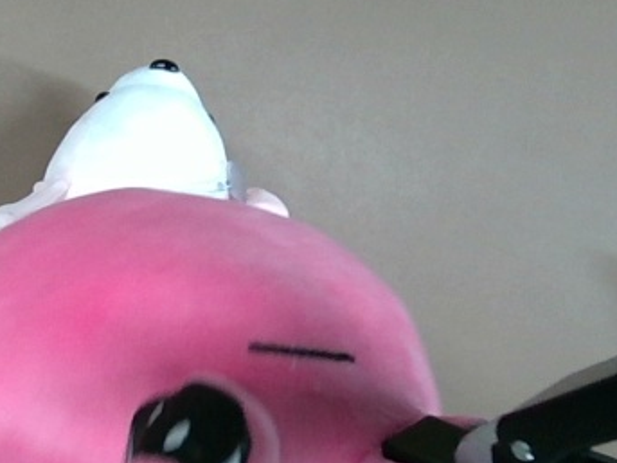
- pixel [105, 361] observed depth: 19.0 cm
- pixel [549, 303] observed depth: 70.6 cm
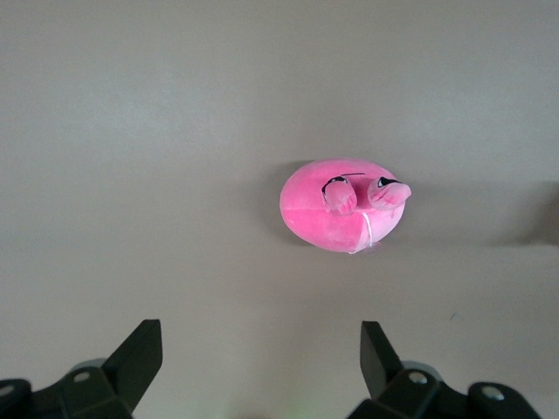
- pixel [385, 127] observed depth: 58.3 cm
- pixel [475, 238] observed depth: 62.7 cm
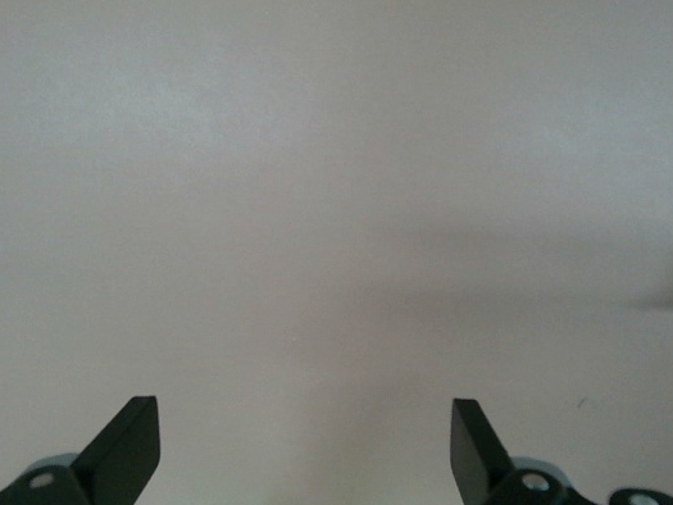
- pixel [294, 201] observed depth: 64.4 cm
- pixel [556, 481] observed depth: 10.4 cm
